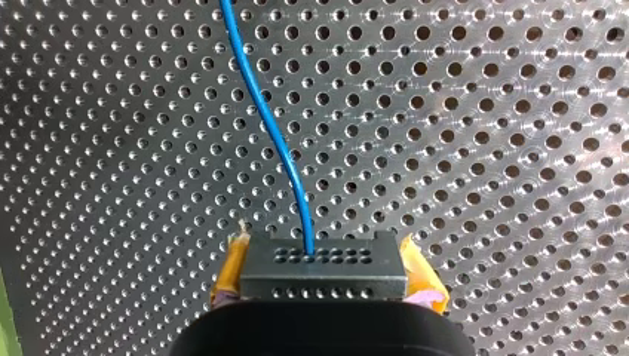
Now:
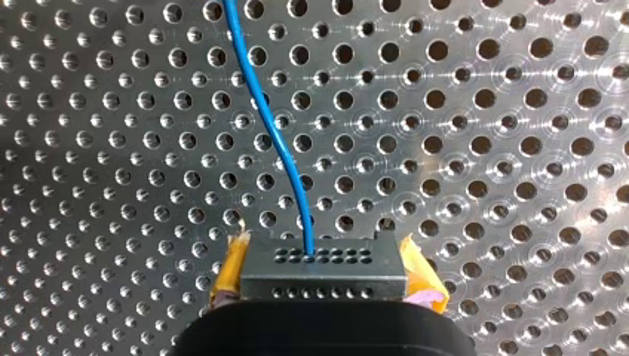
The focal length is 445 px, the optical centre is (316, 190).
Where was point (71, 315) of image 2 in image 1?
[150, 268]
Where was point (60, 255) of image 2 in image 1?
[143, 225]
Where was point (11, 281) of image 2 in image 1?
[105, 241]
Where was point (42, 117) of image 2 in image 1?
[136, 128]
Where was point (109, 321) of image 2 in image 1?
[177, 273]
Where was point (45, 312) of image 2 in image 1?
[130, 265]
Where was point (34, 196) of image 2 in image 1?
[127, 183]
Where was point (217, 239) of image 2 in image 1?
[259, 220]
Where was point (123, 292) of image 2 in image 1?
[189, 253]
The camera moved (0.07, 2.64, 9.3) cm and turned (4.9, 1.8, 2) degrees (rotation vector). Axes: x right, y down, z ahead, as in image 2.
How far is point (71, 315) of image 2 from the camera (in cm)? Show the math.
Match in image 1: (150, 268)
Lens distortion: small
Corrected for the turn = (150, 268) rotated by (-4.9, -1.8, -2) degrees = (134, 315)
Disparity in x = 134 - 71 = 63 px
Pixels from centre = 134 - 316 = -182 px
Depth = (focal length × move right - pixels from centre × move ahead) / disparity = (445 × 0.07 - (-182) × 9.3) / 63 = (31.15 - (-1692.6)) / 63 = 1723.75 / 63 = 27.4 cm
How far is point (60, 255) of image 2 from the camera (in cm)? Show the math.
Match in image 1: (143, 225)
Lens distortion: small
Corrected for the turn = (143, 225) rotated by (-4.9, -1.8, -2) degrees = (127, 271)
Disparity in x = 127 - 60 = 67 px
Pixels from centre = 127 - 316 = -189 px
Depth = (focal length × move right - pixels from centre × move ahead) / disparity = (445 × 0.07 - (-189) × 9.3) / 67 = (31.15 - (-1757.7)) / 67 = 1788.85 / 67 = 26.7 cm
